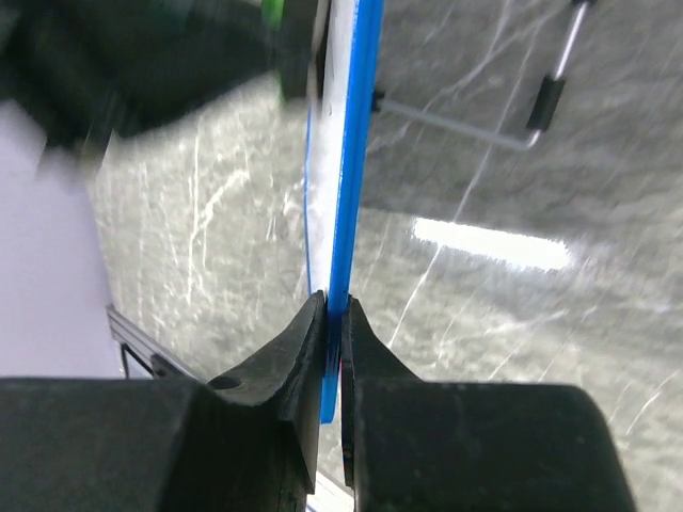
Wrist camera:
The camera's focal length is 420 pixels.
| the spot at pixel (232,222) vs the thin metal stand at (546,104) closest | The thin metal stand at (546,104). |
| estimated depth of the spot at pixel (440,266) | 28.3 cm. |
| estimated depth of the spot at pixel (456,95) | 24.4 cm. |
| depth reading for the spot at pixel (632,150) | 19.5 cm. |
| measured depth of the spot at pixel (302,300) | 39.5 cm. |
